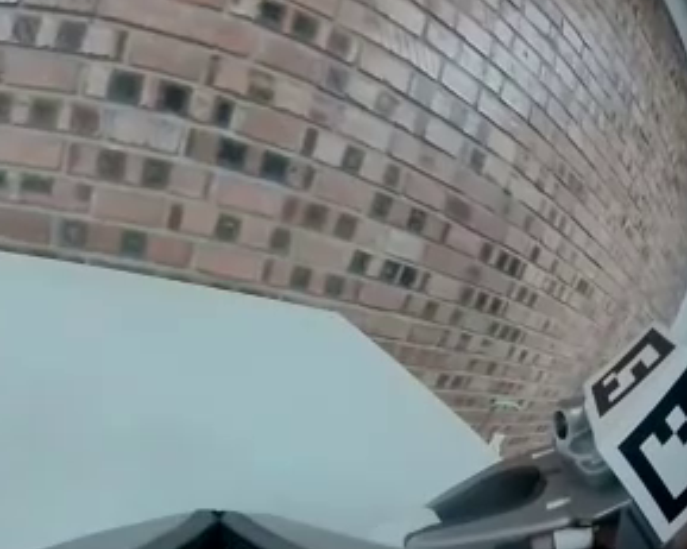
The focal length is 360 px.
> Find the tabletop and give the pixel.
(3,421)
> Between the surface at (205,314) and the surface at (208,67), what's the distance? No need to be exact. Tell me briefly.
My estimate is 387 mm.
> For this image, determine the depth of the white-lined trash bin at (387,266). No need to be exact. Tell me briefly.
This photo doesn't show any white-lined trash bin.
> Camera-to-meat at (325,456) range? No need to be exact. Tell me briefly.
I can't tell, because I don't see any meat.
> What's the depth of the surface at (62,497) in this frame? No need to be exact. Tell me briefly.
Depth: 129 mm.
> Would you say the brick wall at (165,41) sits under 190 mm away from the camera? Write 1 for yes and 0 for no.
0
